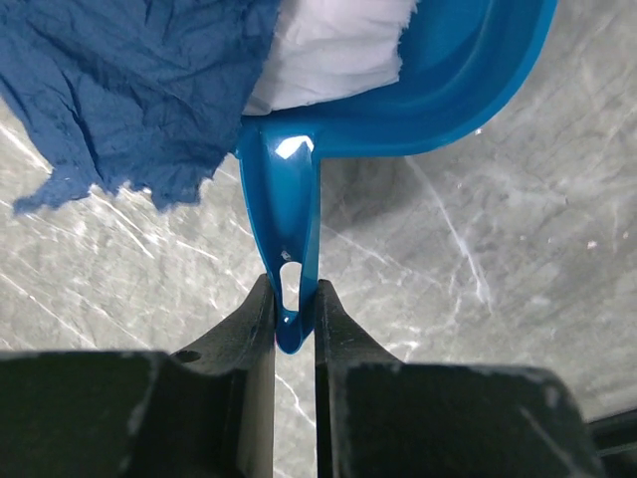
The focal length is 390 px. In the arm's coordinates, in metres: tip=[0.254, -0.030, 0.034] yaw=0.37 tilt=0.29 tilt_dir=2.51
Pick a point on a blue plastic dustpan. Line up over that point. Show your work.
Blue plastic dustpan: pixel (470, 52)
Spot straight below the gripper: (301, 287)
Error right in the picture: about 0.044 m
Error up in the picture: about 0.084 m
Picture right, in the arm's axes = (cos(yaw), sin(yaw)) = (cos(0.37), sin(0.37)) = (0.932, 0.362)
Picture up, in the arm's axes = (-sin(yaw), cos(yaw)) = (-0.362, 0.932)
Move = error right * picture right + error up * picture up = 0.044 * (0.932, 0.362) + 0.084 * (-0.362, 0.932) = (0.011, 0.094) m
Target = tip + move = (0.254, -0.030) + (0.011, 0.094) = (0.265, 0.064) m
Distance to move = sqrt(0.011^2 + 0.094^2) = 0.095 m
Lined up before the move (within 0.02 m)? 0.095 >= 0.02, so no
